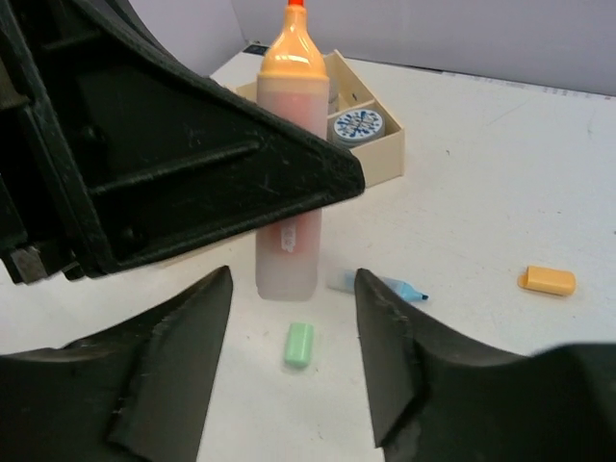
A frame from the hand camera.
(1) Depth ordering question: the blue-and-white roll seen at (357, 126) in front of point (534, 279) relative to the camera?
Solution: no
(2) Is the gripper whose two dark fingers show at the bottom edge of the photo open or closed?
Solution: Open
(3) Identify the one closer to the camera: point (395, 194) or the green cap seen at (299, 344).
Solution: the green cap seen at (299, 344)
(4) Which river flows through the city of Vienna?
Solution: The Danube
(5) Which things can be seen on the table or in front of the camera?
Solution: Black gripper parts, an orange-topped tube, a box with a round item, a blue pen-like object, and small green and orange cylinders
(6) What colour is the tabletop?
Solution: The tabletop is white.
